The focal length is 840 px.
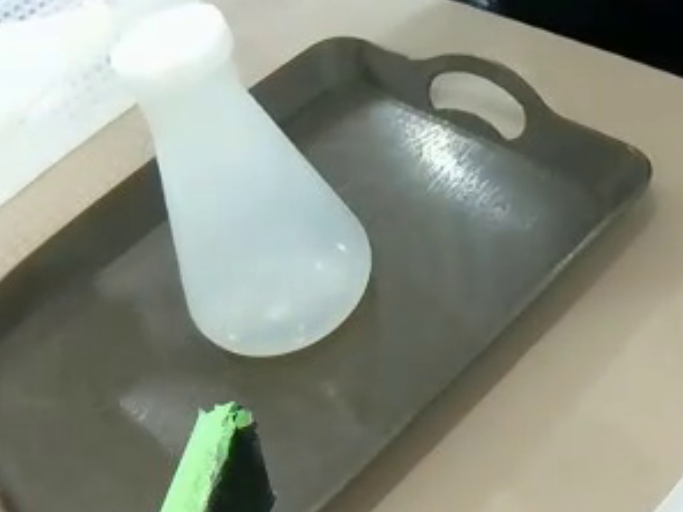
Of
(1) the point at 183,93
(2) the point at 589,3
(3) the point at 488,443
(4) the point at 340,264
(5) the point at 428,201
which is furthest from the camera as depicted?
(2) the point at 589,3

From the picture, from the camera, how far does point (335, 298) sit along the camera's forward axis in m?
0.424

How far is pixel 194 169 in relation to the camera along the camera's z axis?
365 mm

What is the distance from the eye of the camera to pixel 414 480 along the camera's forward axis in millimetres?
371

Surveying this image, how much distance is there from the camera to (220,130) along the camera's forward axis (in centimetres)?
35.7

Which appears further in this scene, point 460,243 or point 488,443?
point 460,243

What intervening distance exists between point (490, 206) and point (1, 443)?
316 mm

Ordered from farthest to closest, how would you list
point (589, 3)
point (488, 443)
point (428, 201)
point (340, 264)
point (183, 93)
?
point (589, 3) → point (428, 201) → point (340, 264) → point (488, 443) → point (183, 93)

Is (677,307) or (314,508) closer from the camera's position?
(314,508)

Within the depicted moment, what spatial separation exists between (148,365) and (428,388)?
0.538 ft

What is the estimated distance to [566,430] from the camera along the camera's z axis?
0.364 m

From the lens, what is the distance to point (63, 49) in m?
0.694

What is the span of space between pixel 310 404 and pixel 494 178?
6.83 inches

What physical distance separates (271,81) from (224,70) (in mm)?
230

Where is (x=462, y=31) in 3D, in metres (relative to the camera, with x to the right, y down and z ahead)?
(0.087, -0.167, 0.600)

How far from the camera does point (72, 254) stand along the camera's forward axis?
526mm

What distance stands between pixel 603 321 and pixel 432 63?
0.222 m

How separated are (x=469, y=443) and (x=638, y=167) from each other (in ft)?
0.566

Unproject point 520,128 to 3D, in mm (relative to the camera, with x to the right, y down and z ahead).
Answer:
(108, -78, 499)

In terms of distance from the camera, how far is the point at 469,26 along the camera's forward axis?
60.1 centimetres

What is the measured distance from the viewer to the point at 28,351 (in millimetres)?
500

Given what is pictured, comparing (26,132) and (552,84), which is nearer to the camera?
(552,84)

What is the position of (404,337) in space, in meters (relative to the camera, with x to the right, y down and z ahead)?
(0.032, 0.042, 0.424)
